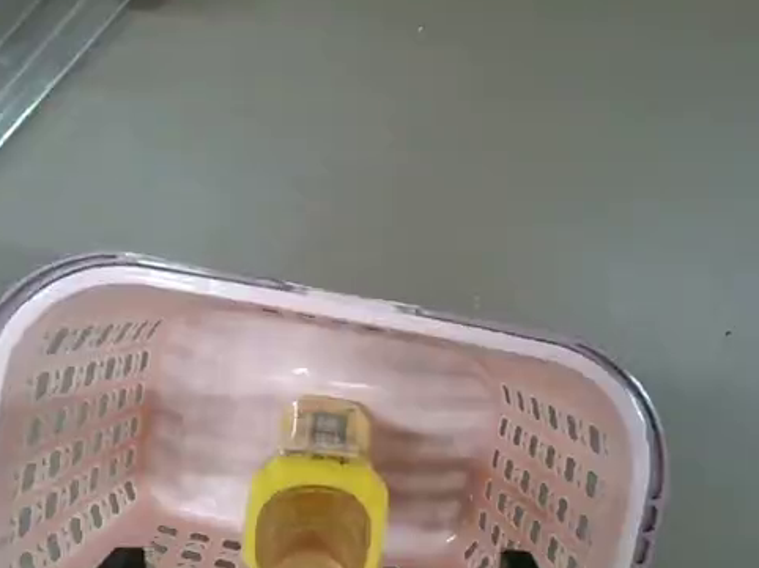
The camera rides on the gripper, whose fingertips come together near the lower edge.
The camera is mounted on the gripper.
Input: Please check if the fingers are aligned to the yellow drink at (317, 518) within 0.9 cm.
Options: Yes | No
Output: No
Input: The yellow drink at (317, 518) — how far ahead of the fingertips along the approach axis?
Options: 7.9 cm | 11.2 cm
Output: 7.9 cm
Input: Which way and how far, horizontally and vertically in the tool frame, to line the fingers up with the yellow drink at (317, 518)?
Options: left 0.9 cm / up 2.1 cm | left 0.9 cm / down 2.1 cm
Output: left 0.9 cm / down 2.1 cm
